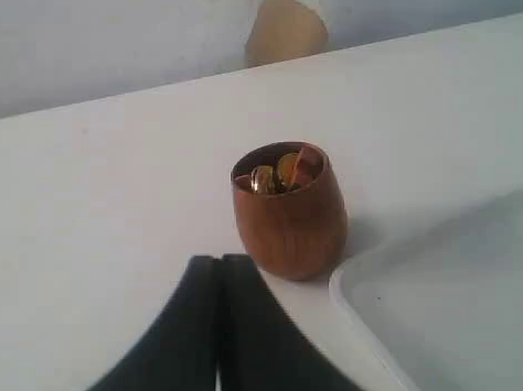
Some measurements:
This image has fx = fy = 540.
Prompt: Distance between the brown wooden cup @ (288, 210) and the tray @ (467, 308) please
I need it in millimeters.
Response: 115 mm

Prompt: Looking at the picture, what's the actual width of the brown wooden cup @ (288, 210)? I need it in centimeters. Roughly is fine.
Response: 7 cm

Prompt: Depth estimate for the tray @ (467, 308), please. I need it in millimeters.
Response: 317 mm

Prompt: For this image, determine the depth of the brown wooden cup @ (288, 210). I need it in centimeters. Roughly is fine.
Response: 33 cm

